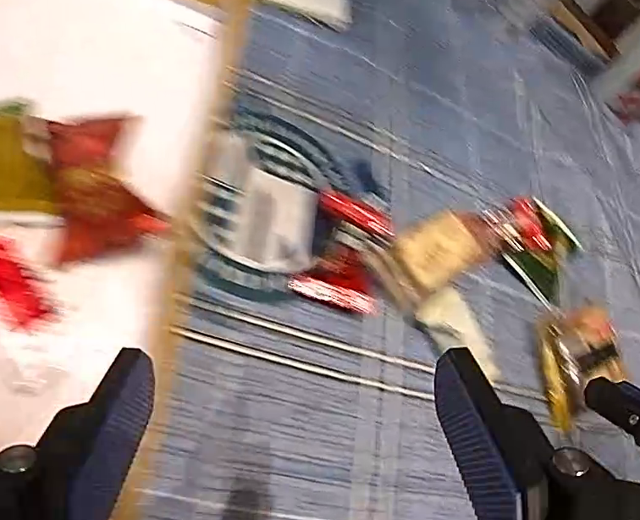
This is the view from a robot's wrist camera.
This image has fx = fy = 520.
Next, the distance between the surface at 436,62 and the surface at 552,381. Report lengths in cm. Leave out the unit.
Answer: 28.2
Is there a blue tablecloth in this image? (yes/no)
Answer: yes
